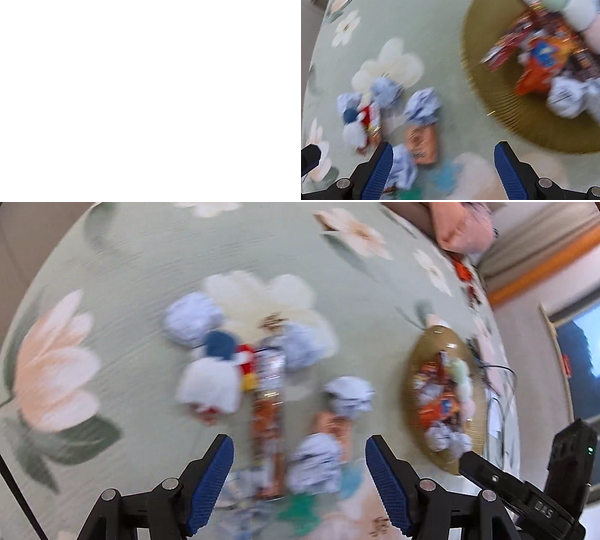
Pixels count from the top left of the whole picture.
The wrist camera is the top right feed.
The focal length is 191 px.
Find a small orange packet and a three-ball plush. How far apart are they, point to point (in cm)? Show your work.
Small orange packet: at (422, 142), depth: about 26.9 cm
Three-ball plush: at (579, 16), depth: about 16.3 cm
Gap in the image plane: about 24.6 cm
Depth gap = 26.9 - 16.3 = 10.6 cm
Total distance = sqrt(gap in the image plane^2 + depth gap^2) = sqrt(24.6^2 + 10.6^2) = 26.8 cm
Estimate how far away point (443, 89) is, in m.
0.302
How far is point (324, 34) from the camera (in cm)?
61.2
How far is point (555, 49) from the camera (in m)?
0.179
